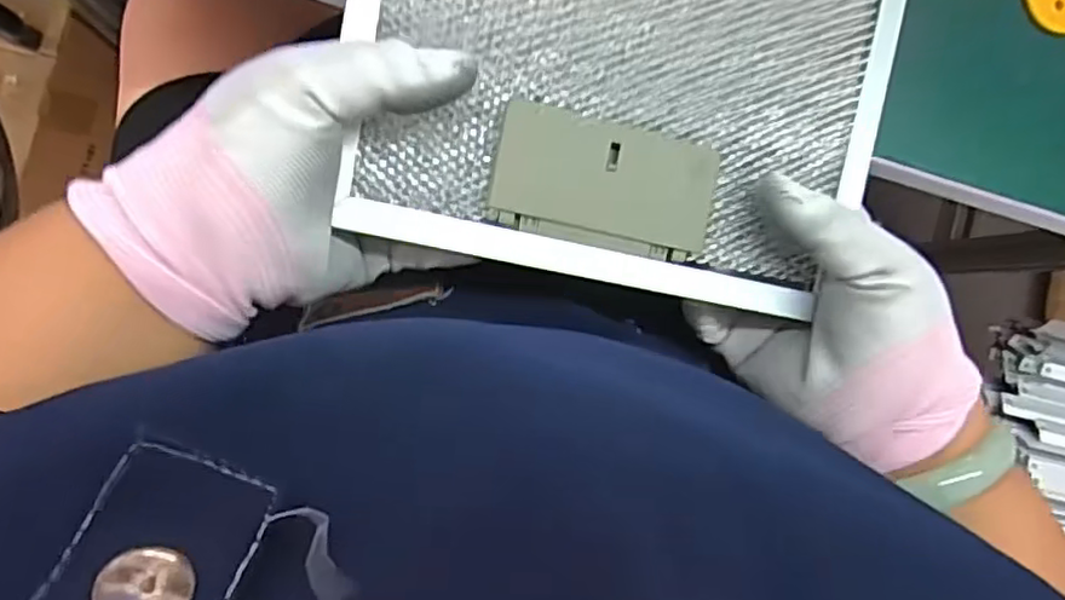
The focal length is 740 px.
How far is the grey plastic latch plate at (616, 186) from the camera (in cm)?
27.7
